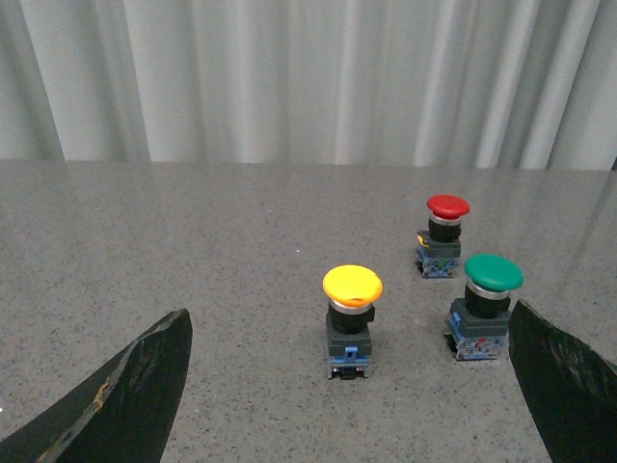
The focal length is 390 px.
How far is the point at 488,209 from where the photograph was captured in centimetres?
51.4

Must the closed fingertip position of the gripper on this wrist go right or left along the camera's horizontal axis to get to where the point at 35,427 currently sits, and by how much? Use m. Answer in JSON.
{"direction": "left", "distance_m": 0.054}

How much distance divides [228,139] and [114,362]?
62.2 cm

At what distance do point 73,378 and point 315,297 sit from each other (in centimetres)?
19.5

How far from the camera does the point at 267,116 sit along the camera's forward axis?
2.077ft

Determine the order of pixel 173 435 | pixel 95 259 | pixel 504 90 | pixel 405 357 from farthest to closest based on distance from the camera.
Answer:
pixel 504 90 → pixel 95 259 → pixel 405 357 → pixel 173 435

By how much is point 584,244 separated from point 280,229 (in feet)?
1.162

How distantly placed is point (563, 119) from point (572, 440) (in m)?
0.719

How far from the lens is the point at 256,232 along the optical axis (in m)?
0.450

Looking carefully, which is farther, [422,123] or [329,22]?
[422,123]

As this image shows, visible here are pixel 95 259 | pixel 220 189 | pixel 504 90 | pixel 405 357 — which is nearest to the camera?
pixel 405 357

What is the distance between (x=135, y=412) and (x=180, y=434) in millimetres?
188

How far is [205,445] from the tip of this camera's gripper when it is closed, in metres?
0.178

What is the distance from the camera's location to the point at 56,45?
1.894 feet

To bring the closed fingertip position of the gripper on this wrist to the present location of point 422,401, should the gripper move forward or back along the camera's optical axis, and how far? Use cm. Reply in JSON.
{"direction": "forward", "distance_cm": 15.4}

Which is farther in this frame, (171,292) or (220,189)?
(220,189)

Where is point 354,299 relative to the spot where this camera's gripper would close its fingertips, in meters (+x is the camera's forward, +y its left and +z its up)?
(0.135, -0.018, -0.020)

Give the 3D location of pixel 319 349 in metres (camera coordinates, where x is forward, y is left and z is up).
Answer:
(0.295, -0.009, -0.086)

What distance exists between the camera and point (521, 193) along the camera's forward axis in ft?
1.861

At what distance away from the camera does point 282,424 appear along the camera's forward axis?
23.9cm

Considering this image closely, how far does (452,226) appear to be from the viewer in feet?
1.149

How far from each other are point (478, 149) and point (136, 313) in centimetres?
59.4

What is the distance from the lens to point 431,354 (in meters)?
0.292

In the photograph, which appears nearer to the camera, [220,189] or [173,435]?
[173,435]

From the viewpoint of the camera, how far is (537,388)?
0.087 metres

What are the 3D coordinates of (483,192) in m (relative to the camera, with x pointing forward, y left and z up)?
(0.569, -0.260, 0.067)

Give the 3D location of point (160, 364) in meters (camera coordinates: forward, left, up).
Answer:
(0.080, 0.031, -0.027)
